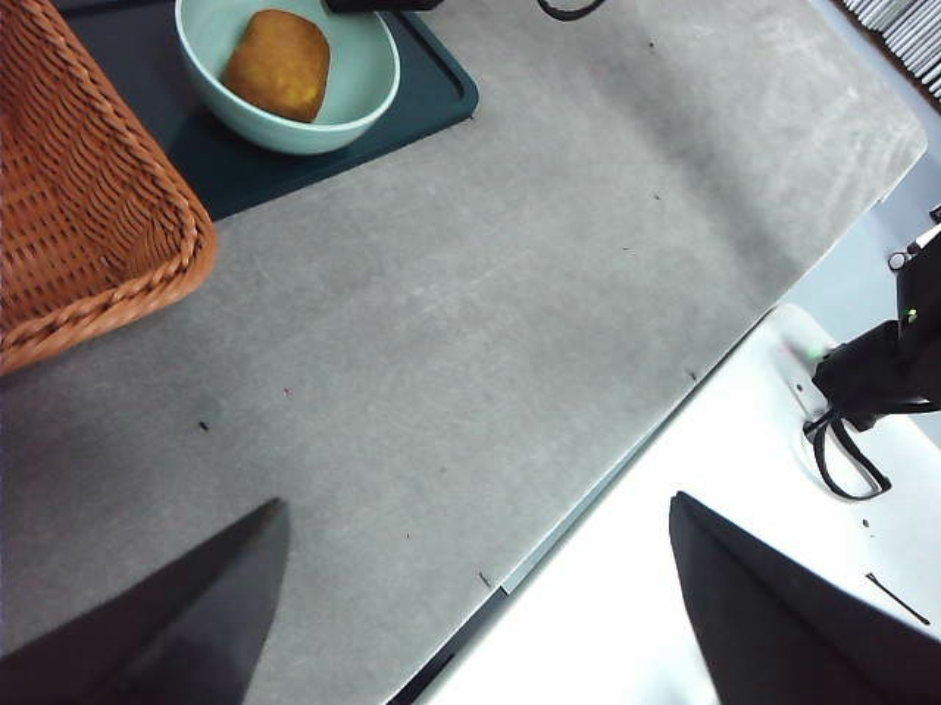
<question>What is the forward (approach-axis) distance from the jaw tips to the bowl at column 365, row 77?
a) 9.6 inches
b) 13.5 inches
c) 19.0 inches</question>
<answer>b</answer>
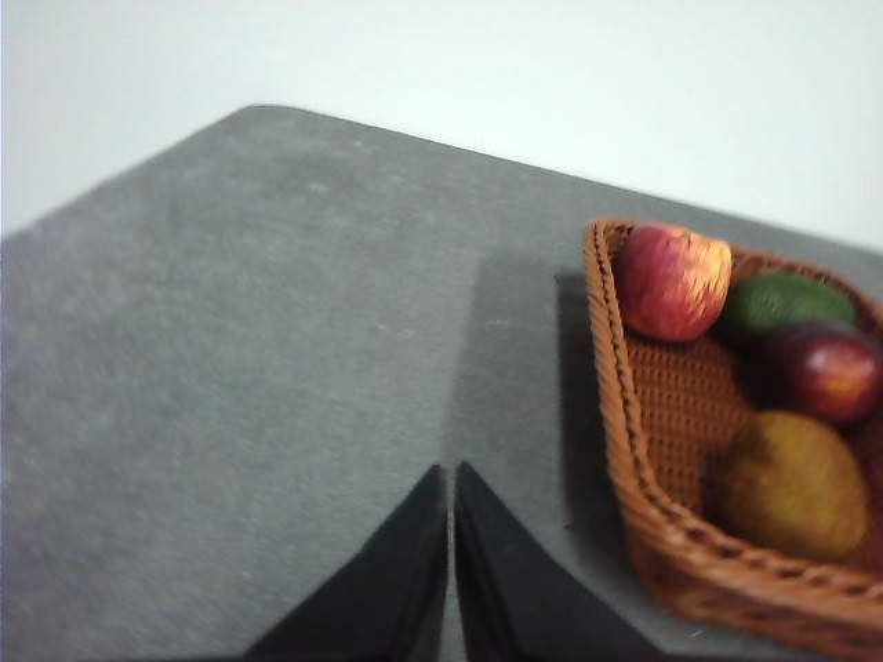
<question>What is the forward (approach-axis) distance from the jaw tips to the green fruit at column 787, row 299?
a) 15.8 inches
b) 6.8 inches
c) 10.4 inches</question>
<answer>c</answer>
